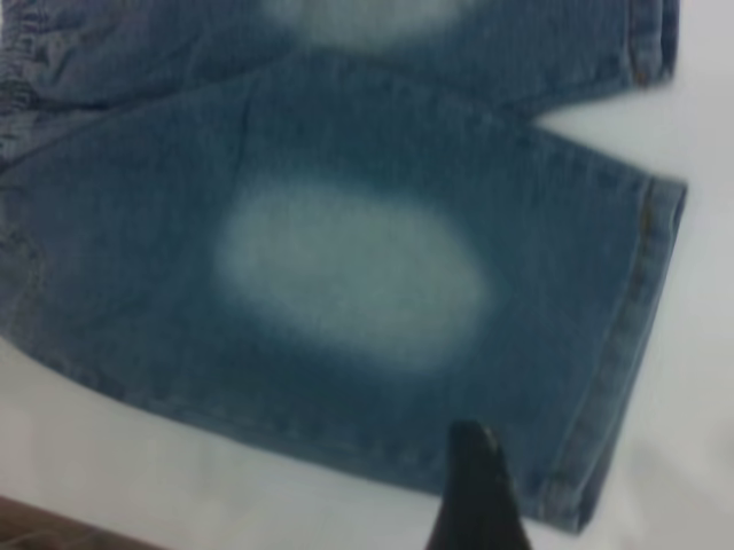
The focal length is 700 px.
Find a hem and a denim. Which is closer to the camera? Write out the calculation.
Hem: at (564, 504), depth ≈ 33.6 cm
Denim: at (319, 254), depth ≈ 40.7 cm
Depths: 33.6 < 40.7
Closer to the camera: hem
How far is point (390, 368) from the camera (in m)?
0.379
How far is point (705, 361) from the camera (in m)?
0.329
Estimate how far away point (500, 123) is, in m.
0.382
